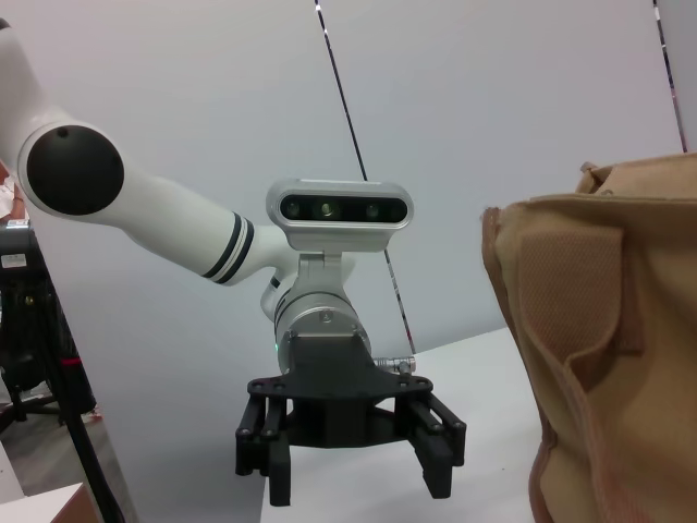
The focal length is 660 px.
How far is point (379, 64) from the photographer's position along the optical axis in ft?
2.736

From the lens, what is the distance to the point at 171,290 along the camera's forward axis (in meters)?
0.826

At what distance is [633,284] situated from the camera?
30.2 cm

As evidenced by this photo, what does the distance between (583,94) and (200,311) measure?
0.562 meters

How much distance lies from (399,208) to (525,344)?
0.143 meters

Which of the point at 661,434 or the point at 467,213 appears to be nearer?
the point at 661,434

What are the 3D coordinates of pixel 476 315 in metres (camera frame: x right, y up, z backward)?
(0.162, -0.070, -0.884)

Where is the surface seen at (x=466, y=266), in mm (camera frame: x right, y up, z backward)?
(147, -4, -876)

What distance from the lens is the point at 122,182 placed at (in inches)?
18.25

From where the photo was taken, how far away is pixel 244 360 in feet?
2.777

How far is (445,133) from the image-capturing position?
0.852 meters

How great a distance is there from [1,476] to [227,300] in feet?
7.429

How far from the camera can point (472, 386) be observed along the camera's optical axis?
0.689 m

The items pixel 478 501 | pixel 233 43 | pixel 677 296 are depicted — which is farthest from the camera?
pixel 233 43

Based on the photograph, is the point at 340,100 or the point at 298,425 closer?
the point at 298,425

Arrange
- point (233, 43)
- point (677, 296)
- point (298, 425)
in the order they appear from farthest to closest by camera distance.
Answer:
point (233, 43) → point (298, 425) → point (677, 296)

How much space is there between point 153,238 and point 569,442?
32.7 centimetres

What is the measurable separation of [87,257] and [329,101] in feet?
1.164

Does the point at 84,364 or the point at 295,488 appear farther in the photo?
the point at 84,364

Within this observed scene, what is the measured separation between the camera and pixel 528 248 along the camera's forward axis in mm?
323

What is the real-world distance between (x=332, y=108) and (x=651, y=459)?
0.631 meters

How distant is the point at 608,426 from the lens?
0.303m

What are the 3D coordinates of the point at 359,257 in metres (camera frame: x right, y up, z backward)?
(0.005, 0.007, -0.865)
